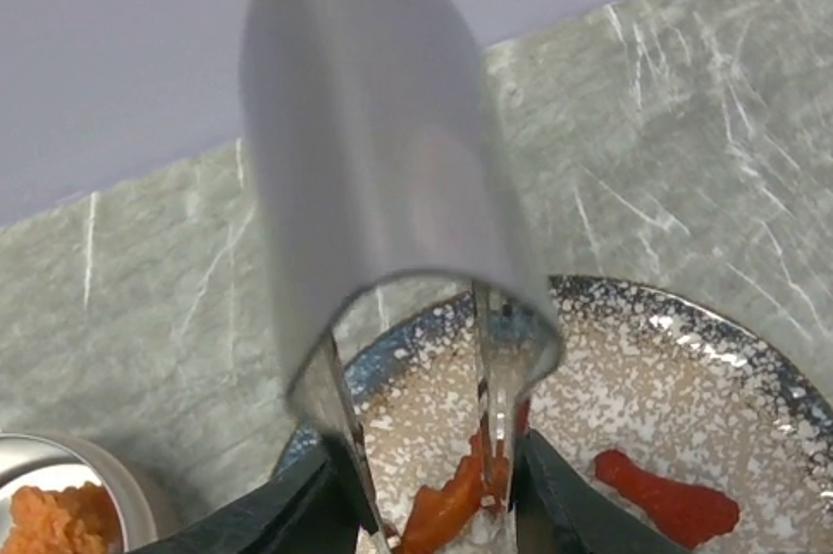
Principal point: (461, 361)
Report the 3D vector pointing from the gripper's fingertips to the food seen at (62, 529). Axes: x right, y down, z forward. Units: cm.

[-13.8, 4.2, 9.2]

